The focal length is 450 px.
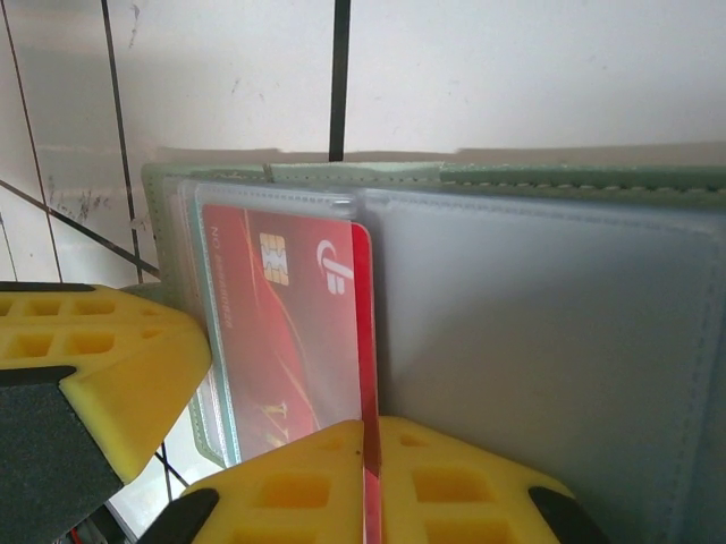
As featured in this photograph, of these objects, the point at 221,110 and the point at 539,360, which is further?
the point at 221,110

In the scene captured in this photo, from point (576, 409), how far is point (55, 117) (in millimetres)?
219

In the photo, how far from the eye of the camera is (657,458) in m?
0.060

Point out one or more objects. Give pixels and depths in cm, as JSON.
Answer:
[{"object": "red credit card", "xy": [289, 340], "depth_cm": 10.4}]

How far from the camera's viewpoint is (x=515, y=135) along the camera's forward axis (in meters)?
0.067

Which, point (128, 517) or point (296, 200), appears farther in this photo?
point (128, 517)

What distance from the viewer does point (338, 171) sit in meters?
0.090

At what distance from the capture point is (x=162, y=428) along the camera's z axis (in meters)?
0.117

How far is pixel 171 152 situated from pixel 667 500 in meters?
0.139

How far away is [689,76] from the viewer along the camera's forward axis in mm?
52

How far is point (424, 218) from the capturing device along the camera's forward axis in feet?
0.245

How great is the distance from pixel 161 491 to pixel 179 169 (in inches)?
6.77

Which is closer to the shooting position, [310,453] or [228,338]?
[310,453]

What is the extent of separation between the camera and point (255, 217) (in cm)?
10.2

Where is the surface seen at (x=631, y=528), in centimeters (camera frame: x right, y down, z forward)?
(3.9, 3.7, 6.5)

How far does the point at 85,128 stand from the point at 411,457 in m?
0.171

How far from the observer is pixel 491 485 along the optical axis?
0.064 m

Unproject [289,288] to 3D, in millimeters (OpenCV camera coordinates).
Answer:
(-16, 3, 99)
